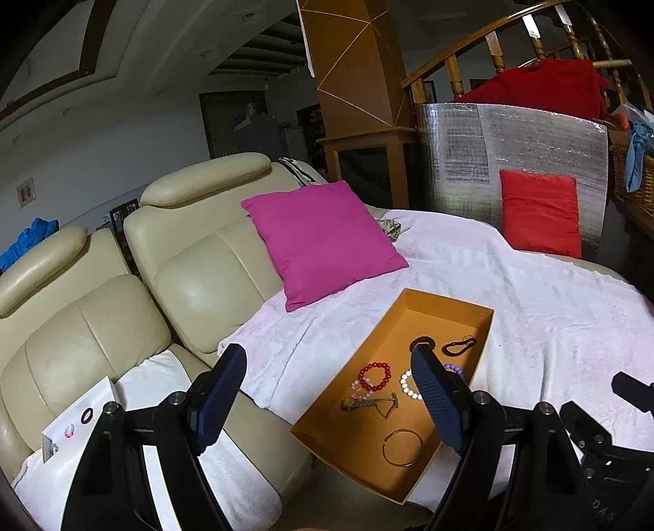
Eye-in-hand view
### Which is more close to camera, the spot at (485, 268) or the spot at (212, 143)?
spot at (485, 268)

### Which is more close to camera, the spot at (466, 410) or the spot at (312, 117)?
spot at (466, 410)

### Which is more close to camera, the spot at (218, 350) or the spot at (230, 130)?
spot at (218, 350)

### what is distance of the spot at (115, 331) to the camera
(in centimeters)
51.3

### Measure the spot at (230, 130) to the spot at (212, 143), straight line. (in centimeters)
46.2

